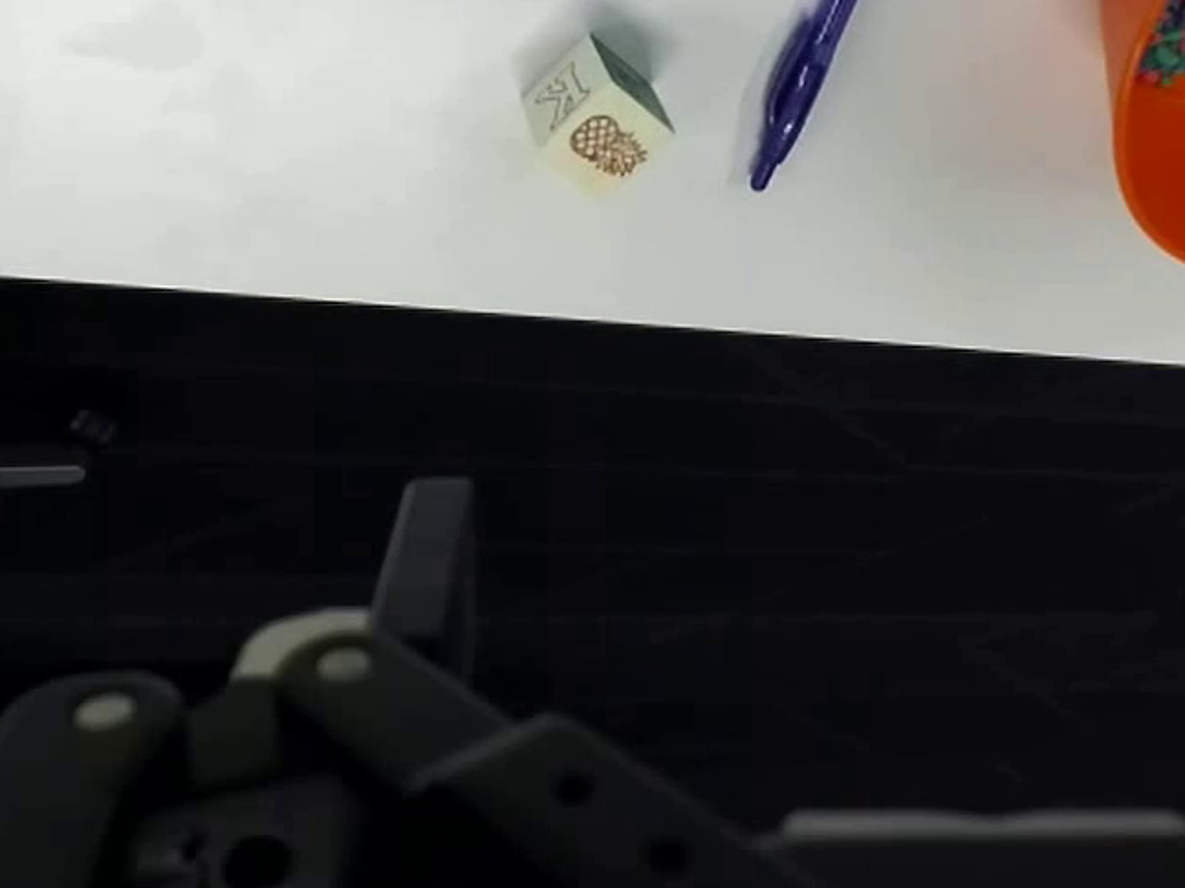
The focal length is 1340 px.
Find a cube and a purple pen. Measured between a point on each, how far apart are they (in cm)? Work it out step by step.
Cube: pixel (597, 114), depth ~ 39.0 cm
Purple pen: pixel (808, 50), depth ~ 41.9 cm
Gap in the image plane ~ 7.1 cm
Depth gap = 41.9 - 39.0 = 2.9 cm
Distance = sqrt(gap in the image plane**2 + depth gap**2) = sqrt(7.1**2 + 2.9**2) = 7.7 cm
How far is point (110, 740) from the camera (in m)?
0.104
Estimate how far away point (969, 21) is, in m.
0.434
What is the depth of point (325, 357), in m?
1.416
